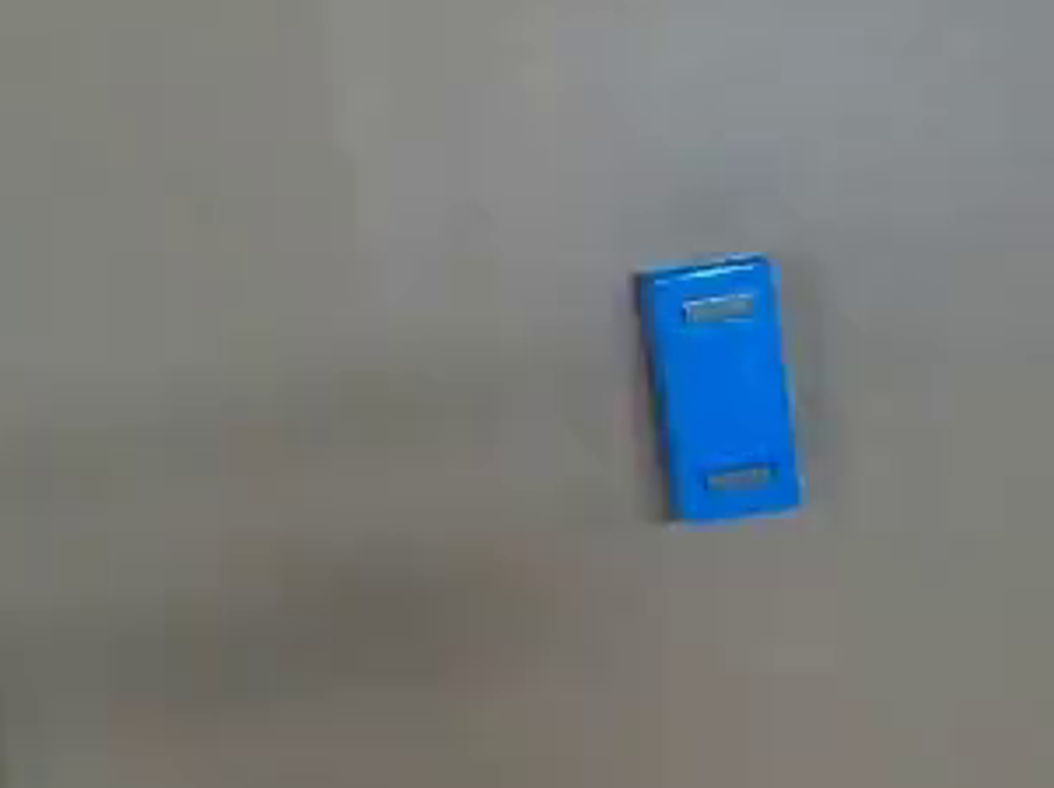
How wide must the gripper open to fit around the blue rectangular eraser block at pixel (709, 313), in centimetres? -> roughly 5.4 cm
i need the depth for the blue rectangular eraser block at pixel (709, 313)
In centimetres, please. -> roughly 56.2 cm
